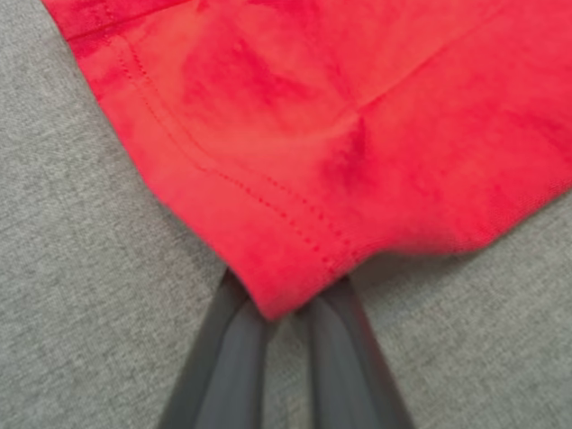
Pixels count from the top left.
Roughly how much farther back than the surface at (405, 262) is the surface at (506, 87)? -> 2.0 cm
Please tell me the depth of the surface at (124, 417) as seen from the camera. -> 9.7 cm
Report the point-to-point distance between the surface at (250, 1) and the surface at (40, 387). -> 12.4 cm
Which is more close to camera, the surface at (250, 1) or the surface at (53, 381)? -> The surface at (53, 381)
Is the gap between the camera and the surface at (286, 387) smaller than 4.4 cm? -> No
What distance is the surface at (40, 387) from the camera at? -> 9.9 cm
